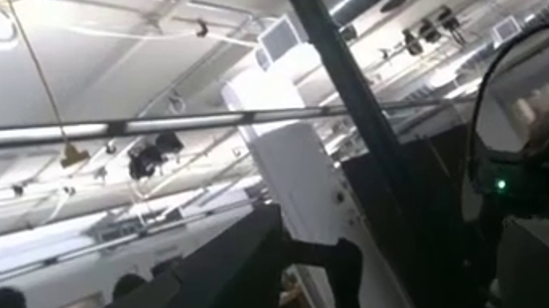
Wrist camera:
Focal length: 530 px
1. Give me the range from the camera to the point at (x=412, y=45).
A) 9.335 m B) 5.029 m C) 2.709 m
B
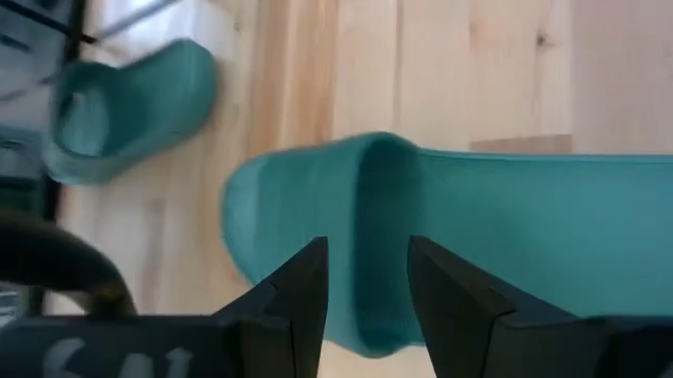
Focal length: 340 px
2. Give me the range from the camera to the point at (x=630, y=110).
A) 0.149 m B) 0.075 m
A
